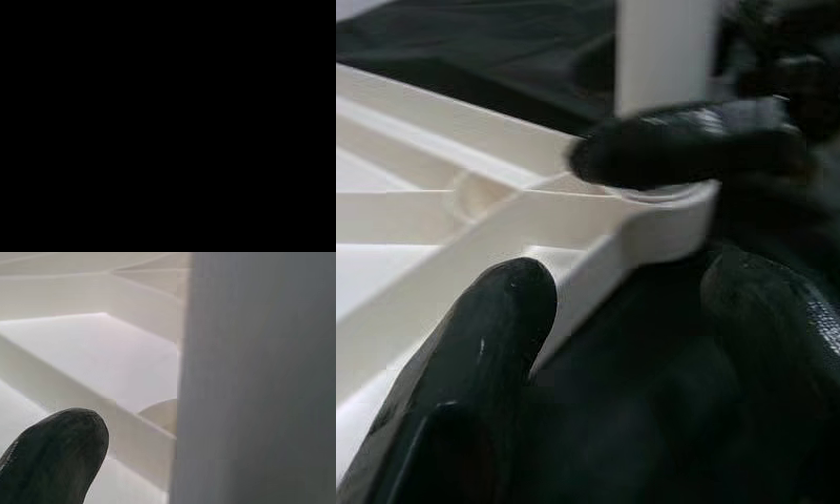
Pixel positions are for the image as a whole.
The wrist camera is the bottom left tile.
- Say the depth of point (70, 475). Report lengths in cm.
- 7.8 cm.
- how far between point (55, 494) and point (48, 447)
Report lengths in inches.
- 0.3 in.
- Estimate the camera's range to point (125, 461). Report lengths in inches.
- 5.5 in.
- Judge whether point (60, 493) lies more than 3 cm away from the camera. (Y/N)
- Y.
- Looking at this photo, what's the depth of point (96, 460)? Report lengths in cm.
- 9.3 cm.
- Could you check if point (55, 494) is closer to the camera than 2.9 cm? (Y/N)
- N.
